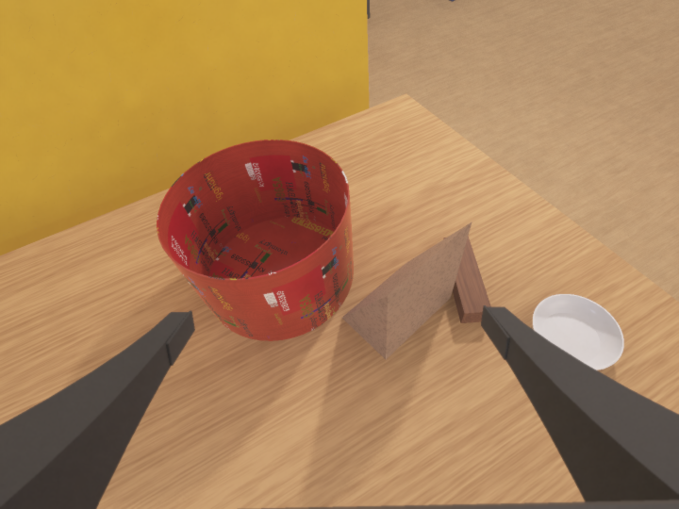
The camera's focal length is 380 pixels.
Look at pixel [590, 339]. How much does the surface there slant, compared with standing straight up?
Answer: 90°
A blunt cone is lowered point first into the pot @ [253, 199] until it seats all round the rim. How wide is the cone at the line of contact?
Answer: 0.183 m
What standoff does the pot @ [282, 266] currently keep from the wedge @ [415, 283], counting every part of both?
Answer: 0.010 m
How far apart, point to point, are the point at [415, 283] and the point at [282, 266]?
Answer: 0.204 m
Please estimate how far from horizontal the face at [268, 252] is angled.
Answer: 0°
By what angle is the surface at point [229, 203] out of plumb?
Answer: 1°
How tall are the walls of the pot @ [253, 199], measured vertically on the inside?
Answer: 0.123 m
